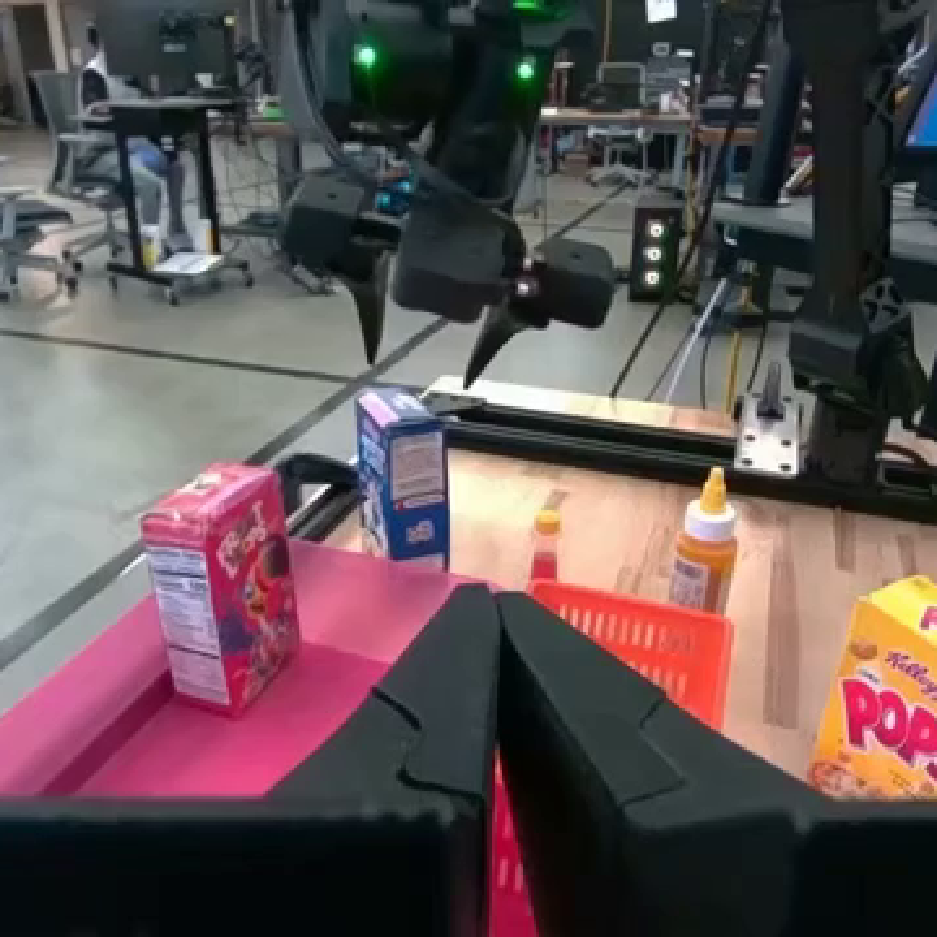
Sweeping sideways from the photo's centre, which direction gets you to the red cereal carton located at (214,529) before you hit the edge, right or left? -> left
Looking at this photo's reflection in a mirror, which side of the picture is the red cereal carton located at (214,529) on, left or right? -> right
